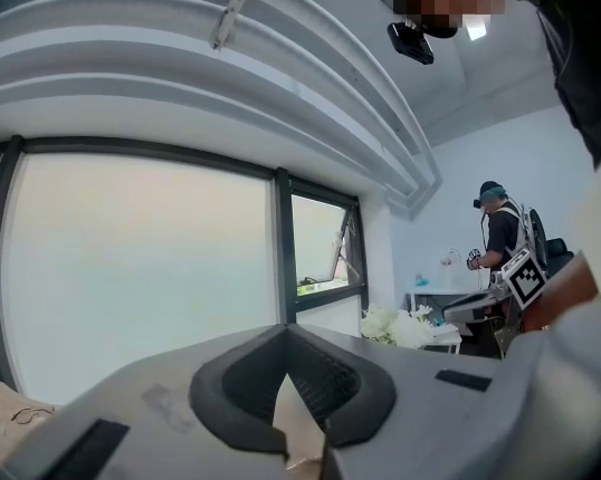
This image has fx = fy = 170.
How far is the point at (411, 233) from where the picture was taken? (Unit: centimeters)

212.2 centimeters

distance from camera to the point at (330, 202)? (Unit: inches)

57.1 inches

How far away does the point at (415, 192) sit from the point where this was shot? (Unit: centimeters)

215.1 centimeters

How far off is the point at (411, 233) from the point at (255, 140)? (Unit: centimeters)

224.5 centimeters

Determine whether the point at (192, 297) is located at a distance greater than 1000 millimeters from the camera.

no

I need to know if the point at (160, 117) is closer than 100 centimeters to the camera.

yes

